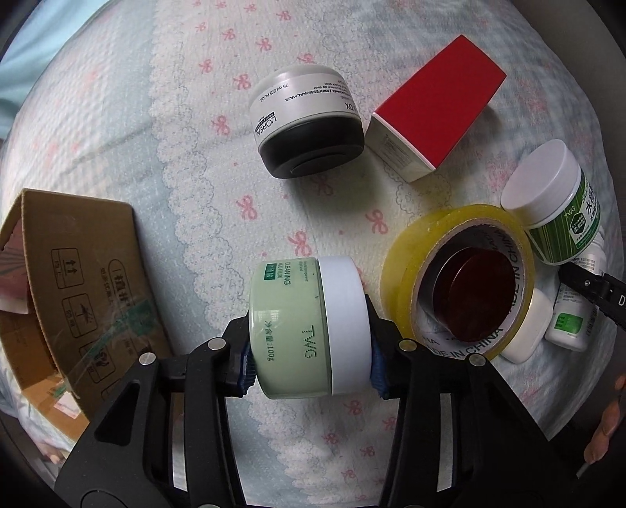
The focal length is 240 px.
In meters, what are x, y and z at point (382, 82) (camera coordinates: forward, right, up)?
(0.134, 0.048, 0.107)

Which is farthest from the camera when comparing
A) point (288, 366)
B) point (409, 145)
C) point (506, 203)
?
point (506, 203)

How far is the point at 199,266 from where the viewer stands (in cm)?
14.7

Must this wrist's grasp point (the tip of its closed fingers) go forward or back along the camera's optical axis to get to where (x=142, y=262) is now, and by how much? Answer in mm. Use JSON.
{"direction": "forward", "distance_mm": 19}

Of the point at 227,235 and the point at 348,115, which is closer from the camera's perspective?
the point at 348,115

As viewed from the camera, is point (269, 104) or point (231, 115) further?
point (231, 115)

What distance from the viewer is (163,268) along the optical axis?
149 mm

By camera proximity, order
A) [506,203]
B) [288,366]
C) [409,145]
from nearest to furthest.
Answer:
[288,366], [409,145], [506,203]

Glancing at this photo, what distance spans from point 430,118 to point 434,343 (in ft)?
0.406

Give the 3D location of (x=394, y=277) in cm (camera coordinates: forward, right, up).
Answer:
(11.7, 4.2, -2.0)

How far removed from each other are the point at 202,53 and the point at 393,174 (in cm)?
18.0

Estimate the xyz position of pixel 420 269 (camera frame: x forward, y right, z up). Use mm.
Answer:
(103, 50, -14)

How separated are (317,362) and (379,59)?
18.7 centimetres

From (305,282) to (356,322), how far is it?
25 mm

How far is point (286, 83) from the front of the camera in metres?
0.090

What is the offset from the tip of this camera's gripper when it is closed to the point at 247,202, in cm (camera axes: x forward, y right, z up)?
(1.3, -4.0, 5.7)

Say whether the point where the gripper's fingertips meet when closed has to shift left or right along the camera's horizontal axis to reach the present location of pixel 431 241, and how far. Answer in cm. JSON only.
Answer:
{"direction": "right", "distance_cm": 5.5}

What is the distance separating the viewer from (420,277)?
0.103m

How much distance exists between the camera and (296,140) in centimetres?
9.5

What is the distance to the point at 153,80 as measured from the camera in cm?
14.1

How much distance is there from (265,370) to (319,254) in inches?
3.12

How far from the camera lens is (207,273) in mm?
147

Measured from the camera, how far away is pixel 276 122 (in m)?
0.094

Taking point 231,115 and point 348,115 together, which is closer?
point 348,115

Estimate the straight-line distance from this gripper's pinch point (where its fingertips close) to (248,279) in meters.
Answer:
0.044

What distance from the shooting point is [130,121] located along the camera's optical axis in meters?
0.142

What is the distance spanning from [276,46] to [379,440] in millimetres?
315
